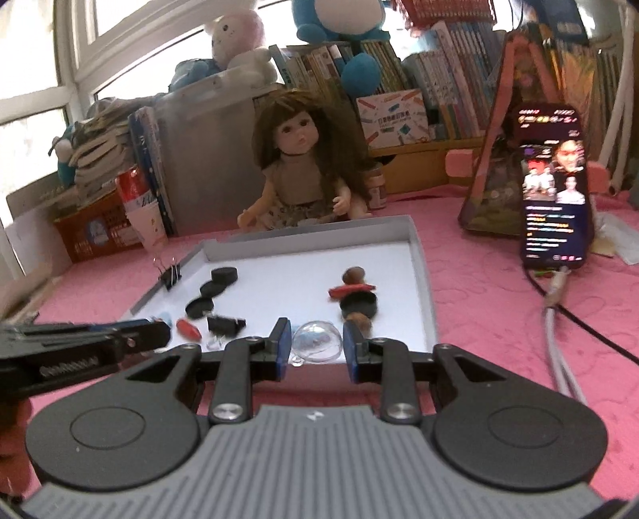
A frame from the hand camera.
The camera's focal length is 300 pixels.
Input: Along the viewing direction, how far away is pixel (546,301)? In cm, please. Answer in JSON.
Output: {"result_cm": 19}
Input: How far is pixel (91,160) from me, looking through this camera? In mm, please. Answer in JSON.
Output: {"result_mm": 523}
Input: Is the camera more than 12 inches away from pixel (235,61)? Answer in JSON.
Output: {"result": true}
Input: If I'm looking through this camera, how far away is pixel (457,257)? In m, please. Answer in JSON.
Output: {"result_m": 0.31}
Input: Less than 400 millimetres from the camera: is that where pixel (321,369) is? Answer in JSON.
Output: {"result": true}
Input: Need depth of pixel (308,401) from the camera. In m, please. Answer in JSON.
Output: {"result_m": 0.19}
